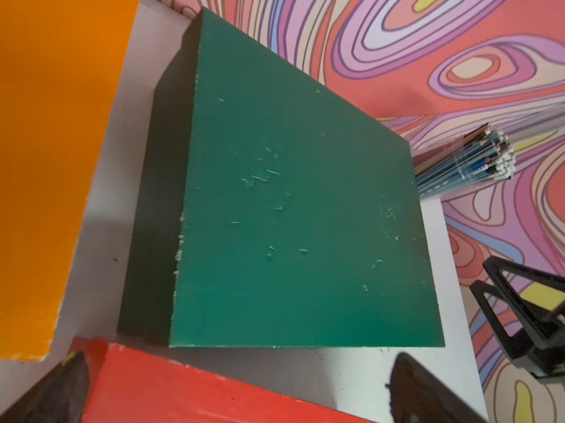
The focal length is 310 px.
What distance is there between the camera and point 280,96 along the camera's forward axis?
290mm

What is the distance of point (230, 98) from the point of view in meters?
0.244

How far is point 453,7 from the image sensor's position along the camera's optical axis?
1.539ft

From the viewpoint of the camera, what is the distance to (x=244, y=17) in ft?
1.410

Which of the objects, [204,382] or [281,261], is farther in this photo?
[281,261]

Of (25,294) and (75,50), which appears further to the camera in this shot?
(75,50)

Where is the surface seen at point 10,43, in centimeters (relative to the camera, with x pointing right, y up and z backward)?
(-14.6, 8.5, -14.1)

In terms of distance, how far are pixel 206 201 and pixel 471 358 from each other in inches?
27.84

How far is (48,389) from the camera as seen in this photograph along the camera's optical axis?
7.1 centimetres

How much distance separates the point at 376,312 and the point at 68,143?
28.6 cm

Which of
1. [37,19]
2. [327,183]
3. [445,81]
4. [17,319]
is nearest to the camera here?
[17,319]

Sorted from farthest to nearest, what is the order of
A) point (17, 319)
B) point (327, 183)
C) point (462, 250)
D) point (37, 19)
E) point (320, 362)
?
point (462, 250), point (320, 362), point (327, 183), point (37, 19), point (17, 319)

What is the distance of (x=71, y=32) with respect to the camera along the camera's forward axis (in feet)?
0.541

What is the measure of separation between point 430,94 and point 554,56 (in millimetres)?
178

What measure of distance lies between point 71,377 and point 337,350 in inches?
15.83

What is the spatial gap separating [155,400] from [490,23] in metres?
0.618

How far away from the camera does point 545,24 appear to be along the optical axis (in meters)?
0.519

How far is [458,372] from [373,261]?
1.506 ft

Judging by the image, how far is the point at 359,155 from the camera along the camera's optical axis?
0.365 m

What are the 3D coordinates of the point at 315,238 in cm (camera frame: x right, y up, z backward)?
(2.5, -2.2, -27.7)

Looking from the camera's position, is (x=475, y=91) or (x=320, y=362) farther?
(x=475, y=91)

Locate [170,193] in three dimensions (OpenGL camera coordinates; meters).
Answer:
(-0.083, 0.012, -0.216)

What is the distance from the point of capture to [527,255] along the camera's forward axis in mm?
736
